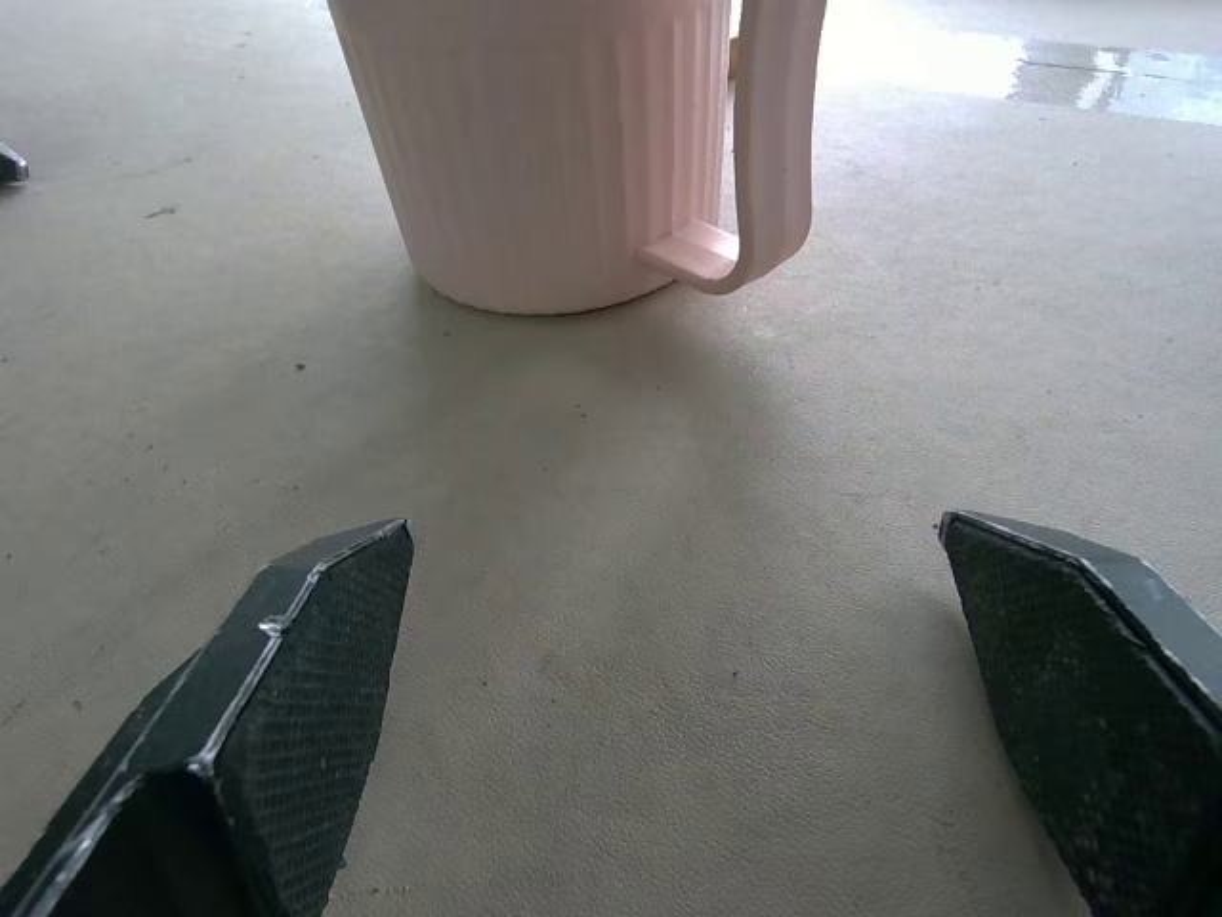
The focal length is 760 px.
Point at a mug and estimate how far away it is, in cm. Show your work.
Position in the image: (556, 155)
Endpoints: (377, 157), (810, 157)
Apparent size = 810 - 377 = 433 px
Real size ≈ 8.1 cm
Depth = focal length × real size / apparent size = 760 × 8.1 / 433 = 14.2 cm
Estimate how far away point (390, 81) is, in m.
0.128
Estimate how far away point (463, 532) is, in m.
0.119
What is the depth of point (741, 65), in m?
0.112
